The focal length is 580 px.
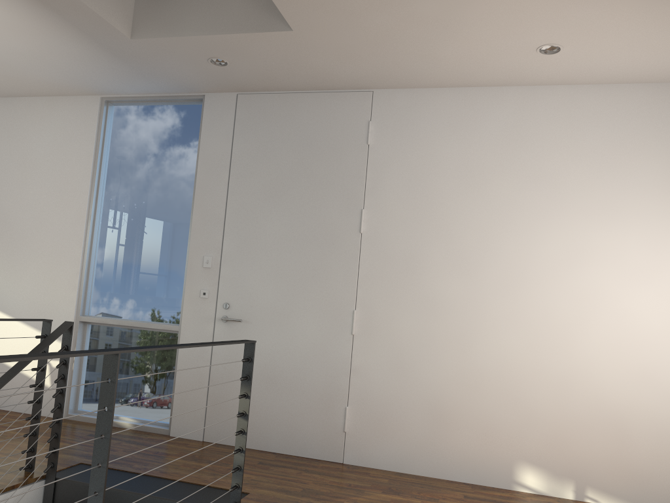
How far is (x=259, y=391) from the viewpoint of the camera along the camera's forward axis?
137 inches

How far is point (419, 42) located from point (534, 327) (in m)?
1.59

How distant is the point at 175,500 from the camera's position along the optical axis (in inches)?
98.6

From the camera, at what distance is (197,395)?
359cm

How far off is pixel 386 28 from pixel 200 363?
2213 mm

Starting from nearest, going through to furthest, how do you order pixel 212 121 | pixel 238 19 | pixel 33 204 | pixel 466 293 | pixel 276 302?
pixel 238 19
pixel 466 293
pixel 276 302
pixel 212 121
pixel 33 204

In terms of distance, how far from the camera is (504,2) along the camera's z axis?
2.42 meters

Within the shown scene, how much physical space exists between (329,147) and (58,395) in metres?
1.99

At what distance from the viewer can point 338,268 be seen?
342 cm

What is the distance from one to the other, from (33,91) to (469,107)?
2.96 meters

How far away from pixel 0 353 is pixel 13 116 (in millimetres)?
1687

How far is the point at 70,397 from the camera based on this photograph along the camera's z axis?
385 cm

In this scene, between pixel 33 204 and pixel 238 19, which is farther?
pixel 33 204

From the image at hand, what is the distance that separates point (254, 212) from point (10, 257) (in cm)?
185

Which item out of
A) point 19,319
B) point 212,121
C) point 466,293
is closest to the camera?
point 19,319

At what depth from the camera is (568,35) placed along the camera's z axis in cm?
264

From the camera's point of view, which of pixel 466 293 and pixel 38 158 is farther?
pixel 38 158

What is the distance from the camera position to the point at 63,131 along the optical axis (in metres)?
4.04

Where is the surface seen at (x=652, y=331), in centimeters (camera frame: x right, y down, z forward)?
(162, 33, 296)

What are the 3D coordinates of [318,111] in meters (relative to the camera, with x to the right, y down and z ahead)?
(-0.10, -0.95, 3.55)

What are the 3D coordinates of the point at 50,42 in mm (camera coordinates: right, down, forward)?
(-1568, -1233, 3200)

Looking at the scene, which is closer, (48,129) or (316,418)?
(316,418)

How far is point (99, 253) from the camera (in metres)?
3.96
